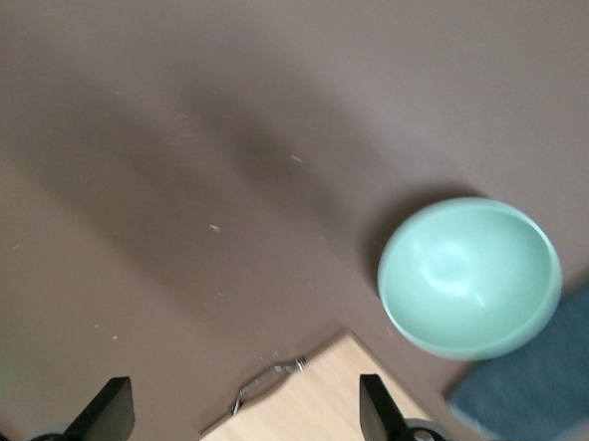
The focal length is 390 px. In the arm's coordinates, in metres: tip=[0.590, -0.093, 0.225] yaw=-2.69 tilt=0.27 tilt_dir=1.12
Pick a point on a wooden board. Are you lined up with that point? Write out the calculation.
Wooden board: at (300, 432)
Where the gripper would land: (307, 238)
Gap right in the picture ~ -0.003 m
Gap up in the picture ~ -0.229 m
Picture right, in the arm's axes = (cos(yaw), sin(yaw)) = (cos(-2.69), sin(-2.69)) = (-0.900, -0.436)
Picture up, in the arm's axes = (-sin(yaw), cos(yaw)) = (0.436, -0.900)
Move = gap right * picture right + gap up * picture up = -0.003 * (-0.900, -0.436) + (-0.229) * (0.436, -0.900) = (-0.097, 0.207) m
New position = tip + move = (0.590, -0.093) + (-0.097, 0.207) = (0.493, 0.114) m
Distance to move = sqrt((-0.097)**2 + 0.207**2) = 0.229 m
Lined up (within 0.02 m)? 0.229 >= 0.02, so no
